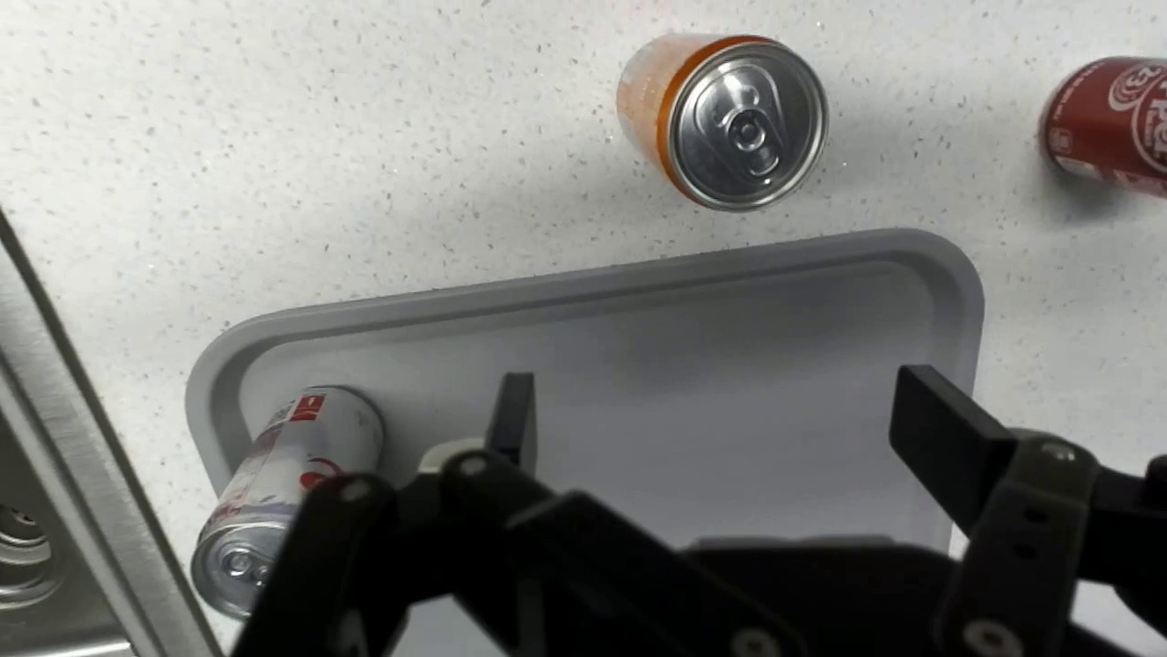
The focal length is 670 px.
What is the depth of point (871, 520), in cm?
42.3
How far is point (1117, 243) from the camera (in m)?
0.368
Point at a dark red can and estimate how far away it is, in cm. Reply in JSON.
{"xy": [1104, 117], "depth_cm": 29.9}
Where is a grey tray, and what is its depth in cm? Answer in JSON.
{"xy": [715, 359], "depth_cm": 36.5}
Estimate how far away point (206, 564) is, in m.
0.256
